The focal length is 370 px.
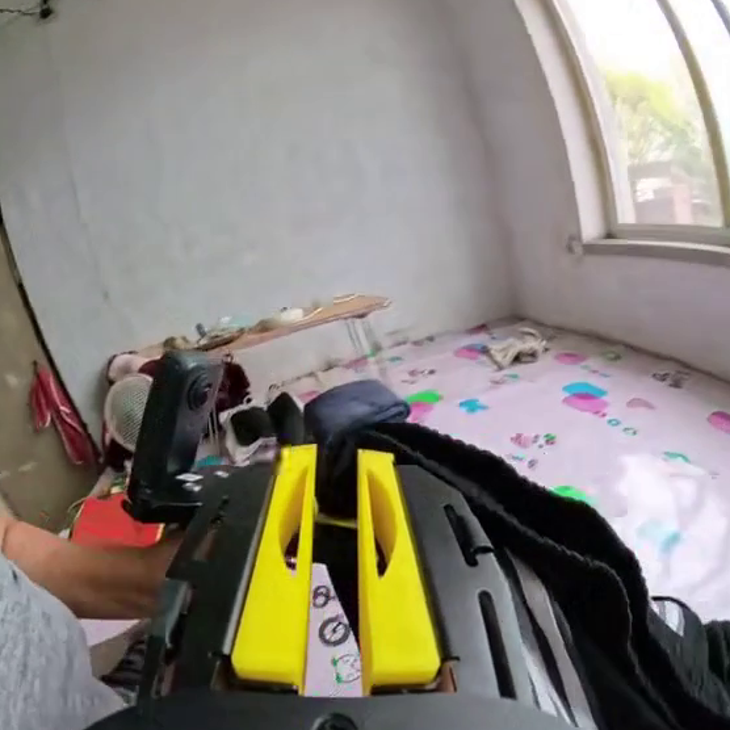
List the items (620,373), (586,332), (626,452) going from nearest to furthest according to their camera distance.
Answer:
1. (626,452)
2. (620,373)
3. (586,332)

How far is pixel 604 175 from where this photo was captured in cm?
148.0

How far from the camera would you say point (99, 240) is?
1.337 m

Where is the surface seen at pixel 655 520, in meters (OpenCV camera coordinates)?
(0.657, 0.298, 0.622)

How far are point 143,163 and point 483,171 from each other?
166.4 cm

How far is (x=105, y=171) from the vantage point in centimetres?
126.2

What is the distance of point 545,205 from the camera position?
5.506 feet

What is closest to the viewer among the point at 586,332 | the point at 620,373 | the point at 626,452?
the point at 626,452

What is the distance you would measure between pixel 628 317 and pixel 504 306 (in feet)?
2.668

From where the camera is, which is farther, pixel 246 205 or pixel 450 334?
pixel 450 334

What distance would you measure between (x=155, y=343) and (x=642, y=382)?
2052mm

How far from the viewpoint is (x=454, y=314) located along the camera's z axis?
7.011 feet

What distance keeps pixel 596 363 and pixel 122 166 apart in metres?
2.154

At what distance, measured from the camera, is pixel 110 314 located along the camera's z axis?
1.451m

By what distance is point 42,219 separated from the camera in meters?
1.192

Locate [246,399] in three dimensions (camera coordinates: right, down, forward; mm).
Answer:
(-596, 161, 1786)

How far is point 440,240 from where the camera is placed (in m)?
1.944

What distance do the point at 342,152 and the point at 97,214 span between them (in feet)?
3.662

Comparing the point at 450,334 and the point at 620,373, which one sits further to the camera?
the point at 450,334

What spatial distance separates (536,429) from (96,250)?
1866 mm

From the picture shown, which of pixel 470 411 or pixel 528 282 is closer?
pixel 470 411

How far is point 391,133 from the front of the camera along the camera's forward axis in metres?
1.663

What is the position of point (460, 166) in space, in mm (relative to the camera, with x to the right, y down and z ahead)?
(508, -1069, 1832)
